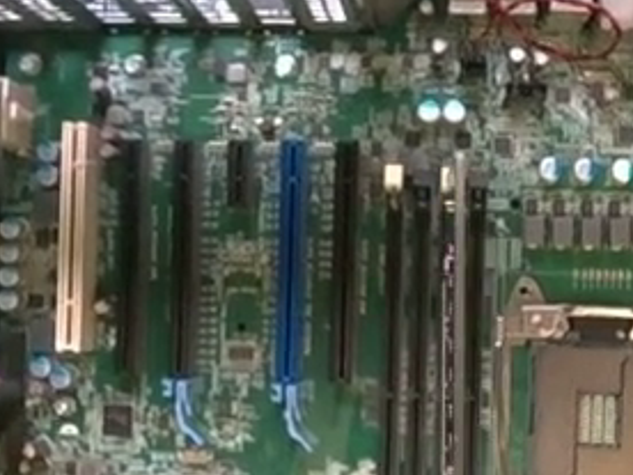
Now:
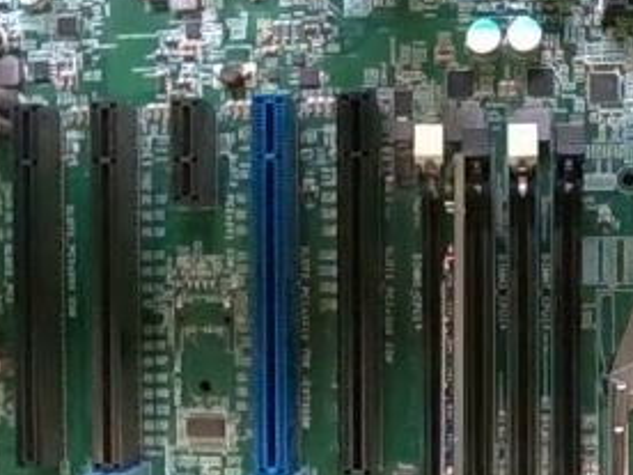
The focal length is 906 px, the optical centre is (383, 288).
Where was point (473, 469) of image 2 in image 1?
[413, 381]
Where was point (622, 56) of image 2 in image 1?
[514, 126]
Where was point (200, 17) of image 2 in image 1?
[246, 87]
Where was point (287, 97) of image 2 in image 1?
[304, 142]
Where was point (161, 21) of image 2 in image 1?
[221, 88]
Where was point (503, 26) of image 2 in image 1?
[441, 104]
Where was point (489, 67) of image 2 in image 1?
[432, 129]
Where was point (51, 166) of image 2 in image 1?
[144, 179]
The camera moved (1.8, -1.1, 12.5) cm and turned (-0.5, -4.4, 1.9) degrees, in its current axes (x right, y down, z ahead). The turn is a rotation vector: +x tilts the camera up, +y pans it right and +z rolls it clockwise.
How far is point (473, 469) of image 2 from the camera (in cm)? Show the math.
Match in image 1: (413, 381)
Lens distortion: small
With the camera's turn undone = (413, 381) rotated by (0.5, 4.4, -1.9) degrees = (486, 371)
Shift in y = 371 - 469 = -98 px
Pixels from centre = 371 - 288 = 83 px
Depth = (focal length * move down - pixels from centre * move ahead) / shift = (906 * (-1.1) - 83 * 12.5) / (-98) = (-996.6 - 1037.5) / (-98) = -2034.1 / (-98) = 20.8 cm
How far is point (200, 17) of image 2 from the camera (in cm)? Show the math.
Match in image 1: (246, 87)
Lens distortion: small
With the camera's turn undone = (246, 87) rotated by (0.5, 4.4, -1.9) degrees = (310, 84)
Shift in x = 310 - 200 = 110 px
Pixels from centre = 310 - 383 = -73 px
Depth = (focal length * move right - pixels from centre * move ahead) / shift = (906 * 1.8 - (-73) * 12.5) / 110 = (1630.8 - (-912.5)) / 110 = 2543.3 / 110 = 23.1 cm
